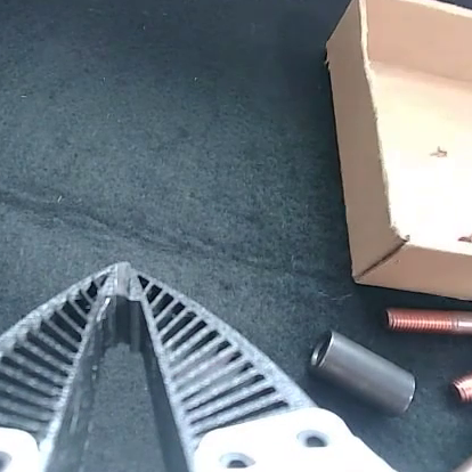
Which is closer: the box, the sleeves? Format: JSON
=> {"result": "sleeves"}
Roughly how far is the box at (x=438, y=160) from the sleeves at (x=363, y=371) in the actual scene? [cm] Format: JSON
=> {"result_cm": 13.2}
I'd like to know the width of the sleeves. [cm] Format: JSON
=> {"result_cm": 1.5}
